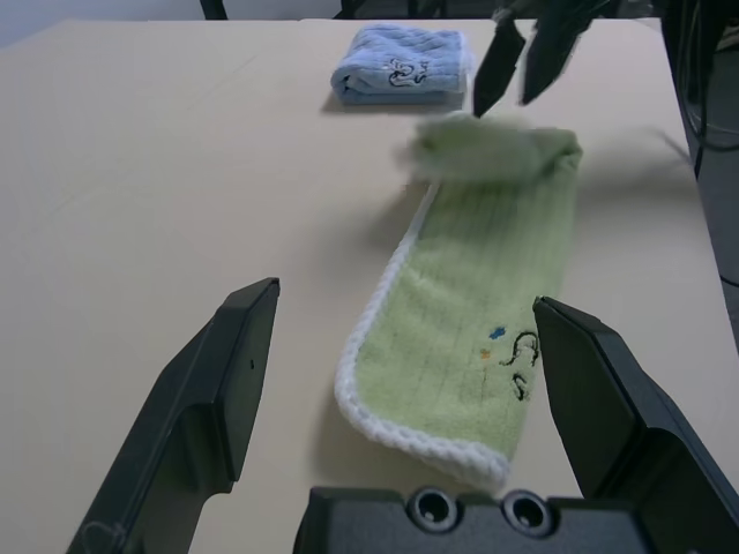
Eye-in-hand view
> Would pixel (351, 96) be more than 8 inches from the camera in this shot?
Yep
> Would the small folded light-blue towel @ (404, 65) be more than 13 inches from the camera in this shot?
Yep
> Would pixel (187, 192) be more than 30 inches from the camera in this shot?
Nope
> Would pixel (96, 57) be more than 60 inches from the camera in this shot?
Nope
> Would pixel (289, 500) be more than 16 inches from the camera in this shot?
Nope
